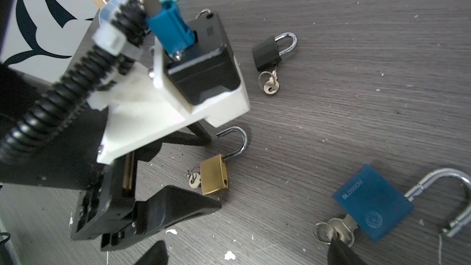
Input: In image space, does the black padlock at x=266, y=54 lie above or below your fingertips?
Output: above
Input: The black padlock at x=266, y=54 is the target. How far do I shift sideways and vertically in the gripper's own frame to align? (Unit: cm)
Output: right 2.2 / up 6.3
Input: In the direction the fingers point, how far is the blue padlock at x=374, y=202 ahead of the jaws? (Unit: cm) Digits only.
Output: 4.1
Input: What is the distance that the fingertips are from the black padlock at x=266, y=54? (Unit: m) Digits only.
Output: 0.187
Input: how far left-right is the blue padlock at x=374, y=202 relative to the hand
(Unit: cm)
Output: right 8.7
